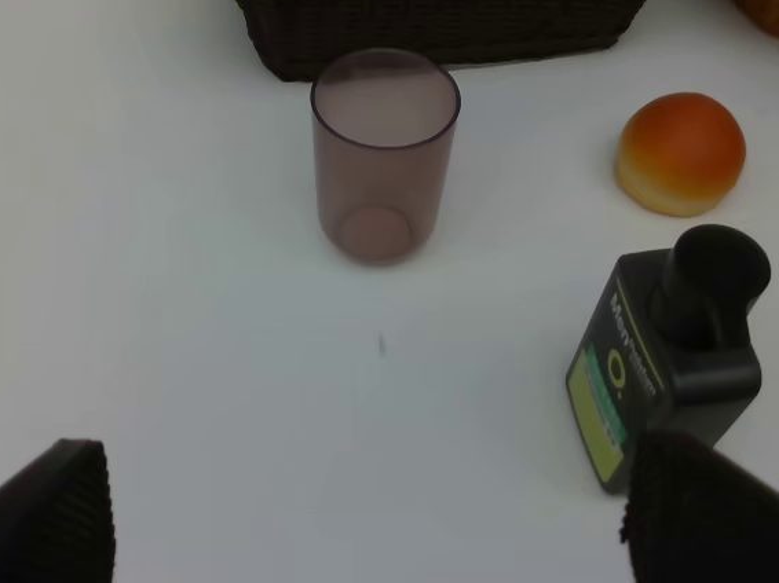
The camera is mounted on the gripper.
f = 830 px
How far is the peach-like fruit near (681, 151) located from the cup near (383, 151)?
17.4cm.
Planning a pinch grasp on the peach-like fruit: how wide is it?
6.4cm.
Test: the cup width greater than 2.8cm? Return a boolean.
True
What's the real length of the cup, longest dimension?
10.6cm.
